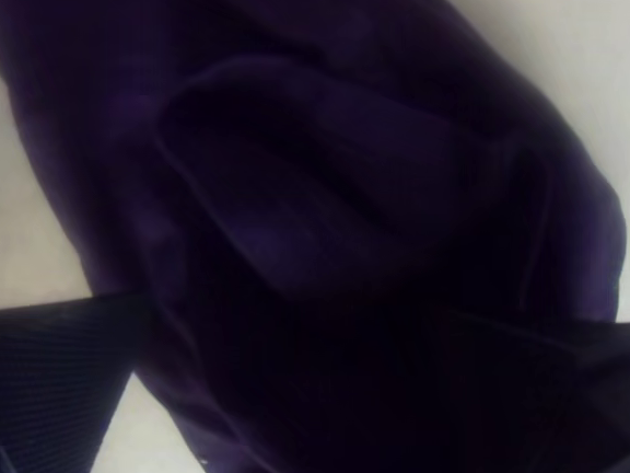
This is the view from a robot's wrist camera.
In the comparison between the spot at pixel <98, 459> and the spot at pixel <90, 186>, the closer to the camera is the spot at pixel <90, 186>.
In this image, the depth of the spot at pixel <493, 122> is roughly 10.8 centimetres.
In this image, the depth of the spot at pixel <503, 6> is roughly 11.6 centimetres.
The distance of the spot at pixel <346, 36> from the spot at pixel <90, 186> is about 9.9 centimetres.
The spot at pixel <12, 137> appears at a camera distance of 12.2 centimetres.
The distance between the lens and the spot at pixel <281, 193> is 10.7 centimetres.
